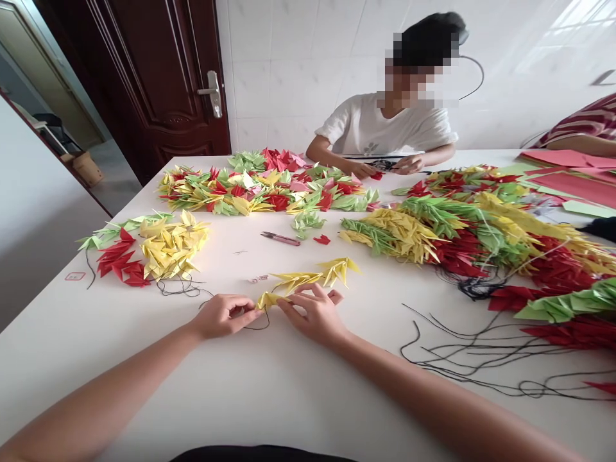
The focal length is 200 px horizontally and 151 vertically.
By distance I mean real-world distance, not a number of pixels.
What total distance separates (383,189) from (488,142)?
1842 mm

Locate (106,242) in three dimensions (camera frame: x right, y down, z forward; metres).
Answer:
(-0.526, 0.043, 0.410)

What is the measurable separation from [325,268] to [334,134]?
0.85 meters

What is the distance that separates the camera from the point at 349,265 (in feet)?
1.51

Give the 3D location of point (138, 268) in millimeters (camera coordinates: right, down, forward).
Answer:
(-359, 108, 352)

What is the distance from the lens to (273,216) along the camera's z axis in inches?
23.40

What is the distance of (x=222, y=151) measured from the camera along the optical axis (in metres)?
1.67

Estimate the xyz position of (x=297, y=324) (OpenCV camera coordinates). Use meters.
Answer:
(-0.019, 0.194, 0.327)

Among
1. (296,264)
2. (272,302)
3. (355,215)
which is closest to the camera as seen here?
(272,302)

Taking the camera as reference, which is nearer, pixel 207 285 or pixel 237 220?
pixel 207 285

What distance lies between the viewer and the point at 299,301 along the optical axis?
33.0 centimetres

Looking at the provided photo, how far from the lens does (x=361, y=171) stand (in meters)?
0.83

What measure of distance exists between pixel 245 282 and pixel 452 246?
0.44 metres

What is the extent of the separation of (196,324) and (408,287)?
408 millimetres

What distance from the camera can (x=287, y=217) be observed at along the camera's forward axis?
1.970ft

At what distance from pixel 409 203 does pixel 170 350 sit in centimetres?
61.2

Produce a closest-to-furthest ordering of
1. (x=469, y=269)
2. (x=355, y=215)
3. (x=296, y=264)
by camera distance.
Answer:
1. (x=296, y=264)
2. (x=469, y=269)
3. (x=355, y=215)

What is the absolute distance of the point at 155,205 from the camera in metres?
0.56

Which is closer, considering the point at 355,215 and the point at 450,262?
the point at 450,262

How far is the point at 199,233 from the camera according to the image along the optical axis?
466 millimetres

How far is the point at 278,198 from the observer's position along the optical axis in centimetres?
61.6

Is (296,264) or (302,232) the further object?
(302,232)

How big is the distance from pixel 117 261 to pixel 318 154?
921 mm
